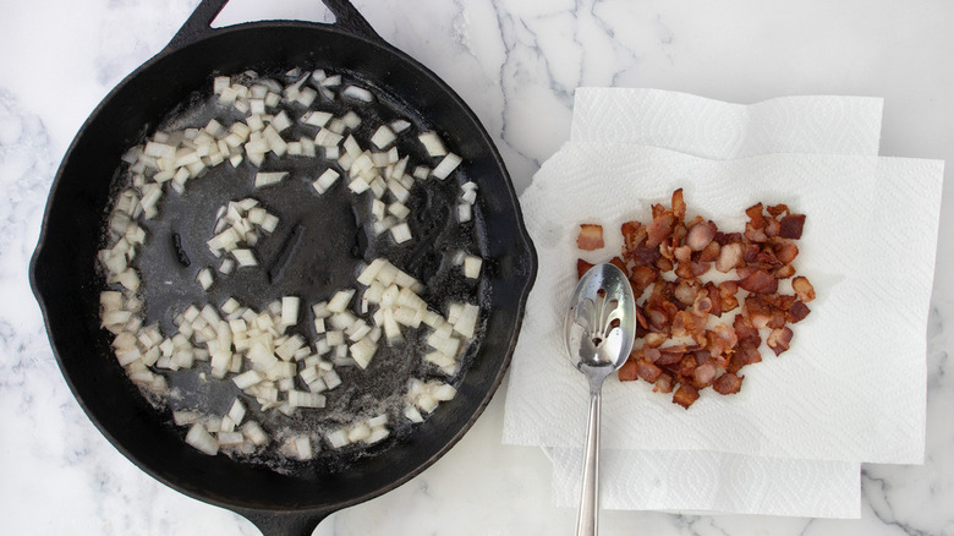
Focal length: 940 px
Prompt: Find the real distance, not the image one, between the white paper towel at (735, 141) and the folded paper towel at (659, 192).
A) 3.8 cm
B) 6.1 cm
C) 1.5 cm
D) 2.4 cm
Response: B

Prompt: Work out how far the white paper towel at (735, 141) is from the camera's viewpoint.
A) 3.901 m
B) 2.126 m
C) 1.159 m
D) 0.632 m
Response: D

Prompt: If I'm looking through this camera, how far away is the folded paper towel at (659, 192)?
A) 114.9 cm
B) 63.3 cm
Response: B

